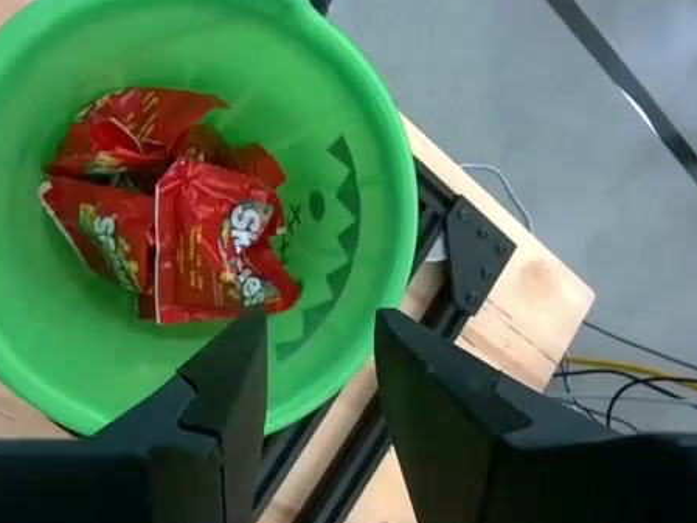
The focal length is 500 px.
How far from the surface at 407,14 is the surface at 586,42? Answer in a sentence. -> The distance of the surface at 586,42 from the surface at 407,14 is about 23.6 inches.
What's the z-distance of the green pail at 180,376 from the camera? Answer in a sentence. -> Relative to the camera, the green pail at 180,376 sits at a depth of 2.9 inches.
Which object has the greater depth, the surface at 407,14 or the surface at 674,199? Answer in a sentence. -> Of the surface at 407,14 and the surface at 674,199, the camera is farther from the surface at 674,199.
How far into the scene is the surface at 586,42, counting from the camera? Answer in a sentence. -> The surface at 586,42 has a depth from the camera of 61.2 inches.
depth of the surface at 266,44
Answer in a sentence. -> In this image, the depth of the surface at 266,44 is roughly 7.6 inches.
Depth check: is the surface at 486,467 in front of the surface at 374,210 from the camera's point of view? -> Yep
